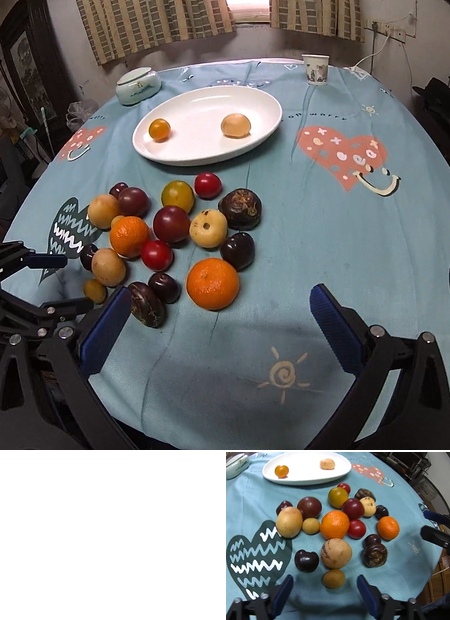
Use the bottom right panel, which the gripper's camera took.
> Edge to edge, how wide is the small brown-green fruit at column 333, row 579 in cm? Number only.
3.0
> The white oval plate at column 306, row 467 — depth in cm? Number only.
23.2
